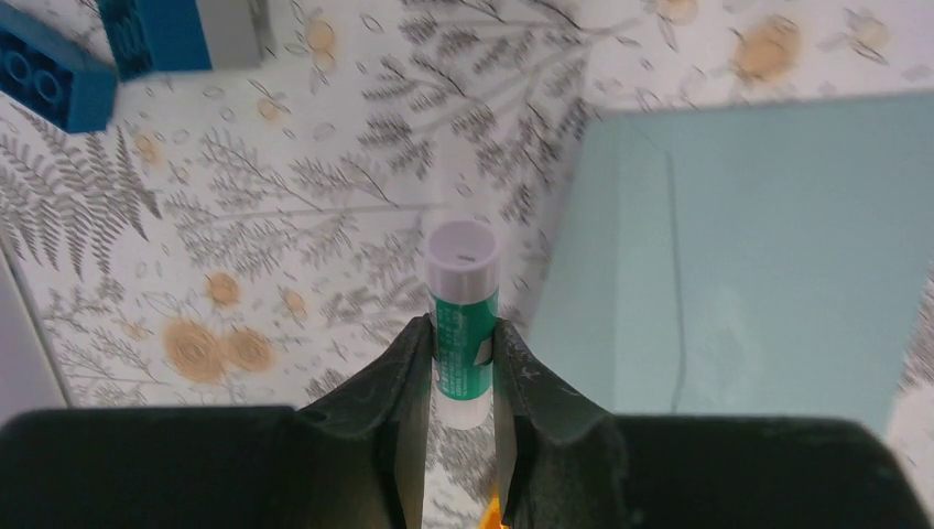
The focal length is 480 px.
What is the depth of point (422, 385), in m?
0.114
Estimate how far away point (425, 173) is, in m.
0.209
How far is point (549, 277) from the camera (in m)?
0.212
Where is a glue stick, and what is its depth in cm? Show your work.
Location: (462, 245)
Endpoints: (434, 325), (495, 325)
Size in the image = 495 - 434 = 61 px
Physical size ~ 1.7 cm
Depth = focal length * physical size / size in the image = 480 * 1.7 / 61 = 13.4 cm
